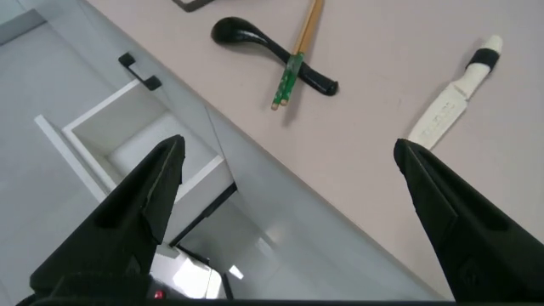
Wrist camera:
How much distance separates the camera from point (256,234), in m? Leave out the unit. 0.988
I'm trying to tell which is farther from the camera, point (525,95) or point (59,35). point (59,35)
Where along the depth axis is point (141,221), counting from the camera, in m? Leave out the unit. 0.082
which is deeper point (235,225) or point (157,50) point (235,225)
